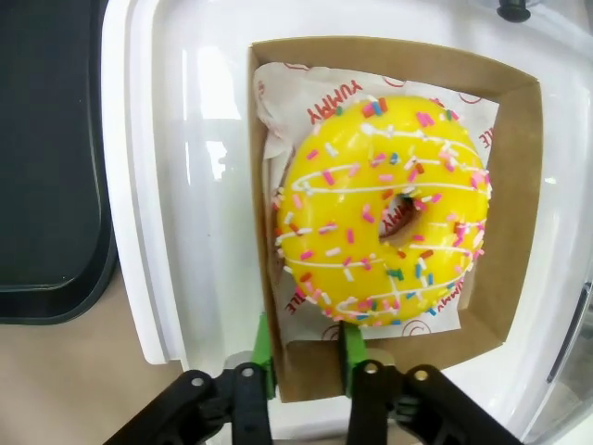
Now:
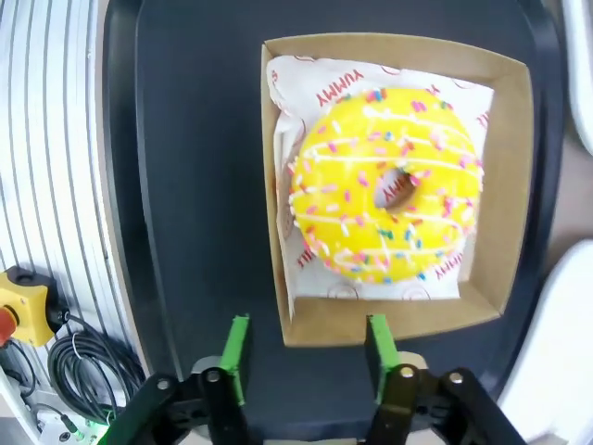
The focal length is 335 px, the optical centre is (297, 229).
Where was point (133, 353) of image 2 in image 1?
out of view
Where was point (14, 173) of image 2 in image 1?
out of view
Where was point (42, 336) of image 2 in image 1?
out of view
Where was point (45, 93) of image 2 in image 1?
out of view
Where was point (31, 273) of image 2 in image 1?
out of view
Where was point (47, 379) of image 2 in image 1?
out of view
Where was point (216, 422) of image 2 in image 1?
on the gripper
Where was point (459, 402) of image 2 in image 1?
on the gripper
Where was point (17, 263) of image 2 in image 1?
out of view
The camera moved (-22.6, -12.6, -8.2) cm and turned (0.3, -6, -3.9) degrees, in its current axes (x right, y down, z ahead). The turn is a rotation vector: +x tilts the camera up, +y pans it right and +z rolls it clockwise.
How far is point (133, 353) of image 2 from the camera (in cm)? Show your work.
In image 1: out of view, so can't triangulate
Depth by eye ≈ 36.5 cm
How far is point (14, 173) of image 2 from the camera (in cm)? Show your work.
In image 1: out of view, so can't triangulate
Depth by eye ≈ 28.5 cm
